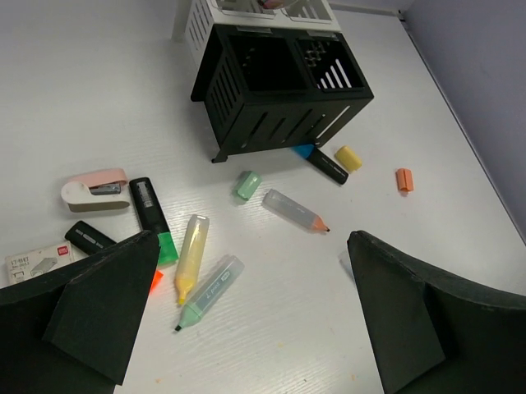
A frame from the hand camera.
Suppose the robot spins its wrist half a turn around the camera's viewing axis. Would the green-tipped grey marker near [209, 289] then appear left or right of the pink-and-white stapler? left
Once the picture is given a quarter turn to the right, is the pink-and-white stapler positioned lower or higher than the green cap near [246, 184]? higher
If the gripper needs to reach the orange-tipped grey marker near [293, 210], does it go left or right from the camera's viewpoint? right
If the green-capped black marker near [150, 215] drifted to the left in the image and the orange-tipped grey marker near [293, 210] didn't move, would the two get closer horizontally? no
Is the claim 'the yellow cap near [348, 158] is nearer the camera than the pink-and-white stapler' false? yes
Suppose a cable pulls the yellow cap near [348, 158] and the pink-and-white stapler toward the lens at the same speed. Does the pink-and-white stapler arrive first? yes
